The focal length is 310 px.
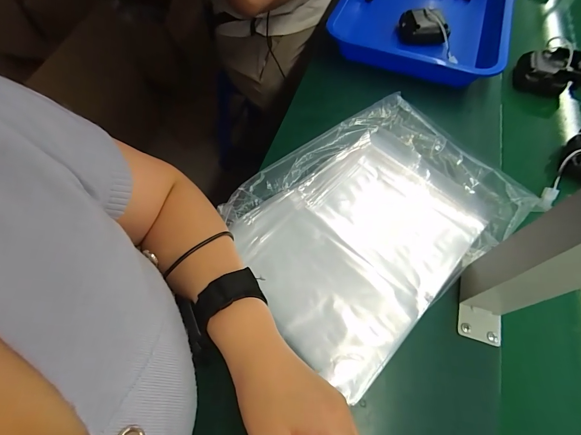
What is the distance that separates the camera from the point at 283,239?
34.4 cm

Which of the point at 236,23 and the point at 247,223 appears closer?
the point at 247,223

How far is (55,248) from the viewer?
16.9 centimetres

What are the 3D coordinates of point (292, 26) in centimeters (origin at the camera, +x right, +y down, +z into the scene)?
(0.5, -47.7, 77.8)

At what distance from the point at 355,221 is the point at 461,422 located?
0.712 feet

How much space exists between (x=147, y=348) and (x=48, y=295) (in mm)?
63

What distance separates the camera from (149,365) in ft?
0.608

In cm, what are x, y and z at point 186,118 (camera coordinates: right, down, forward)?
(-41.6, -39.8, 123.9)

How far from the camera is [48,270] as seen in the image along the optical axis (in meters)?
0.164

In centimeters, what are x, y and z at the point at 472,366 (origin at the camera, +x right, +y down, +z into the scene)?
(17.9, 14.7, 30.8)

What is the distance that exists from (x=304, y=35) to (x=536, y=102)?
0.531 metres

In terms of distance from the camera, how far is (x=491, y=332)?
1.020ft

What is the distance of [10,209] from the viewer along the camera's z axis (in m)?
0.158

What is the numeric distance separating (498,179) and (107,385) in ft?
1.420

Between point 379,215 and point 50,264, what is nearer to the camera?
point 50,264

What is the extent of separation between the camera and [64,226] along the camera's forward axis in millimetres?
175

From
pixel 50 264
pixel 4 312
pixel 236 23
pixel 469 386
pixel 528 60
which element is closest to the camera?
pixel 4 312

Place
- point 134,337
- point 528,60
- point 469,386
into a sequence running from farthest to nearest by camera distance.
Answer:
point 528,60 > point 469,386 > point 134,337

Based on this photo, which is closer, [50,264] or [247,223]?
[50,264]

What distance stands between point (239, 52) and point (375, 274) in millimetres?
748

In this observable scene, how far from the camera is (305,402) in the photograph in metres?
0.203

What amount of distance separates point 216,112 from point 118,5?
1.715 feet

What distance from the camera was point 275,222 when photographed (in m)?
0.354
